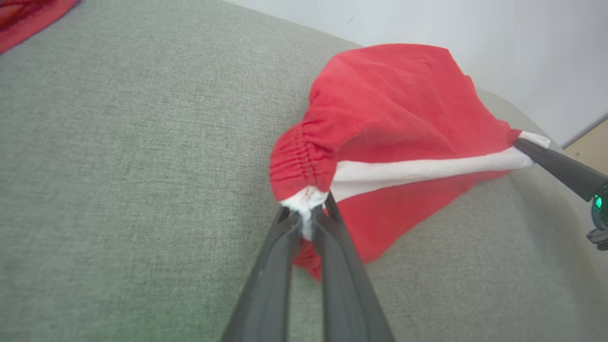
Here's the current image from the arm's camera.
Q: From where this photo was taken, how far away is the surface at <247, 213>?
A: 12.9 centimeters
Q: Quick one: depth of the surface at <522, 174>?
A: 27.1 centimeters
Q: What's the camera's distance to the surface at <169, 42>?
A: 18.9 centimeters
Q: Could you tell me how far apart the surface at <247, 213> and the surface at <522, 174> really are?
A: 33.2 centimeters
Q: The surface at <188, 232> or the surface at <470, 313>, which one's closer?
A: the surface at <188, 232>
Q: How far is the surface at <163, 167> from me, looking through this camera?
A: 12.6 centimeters
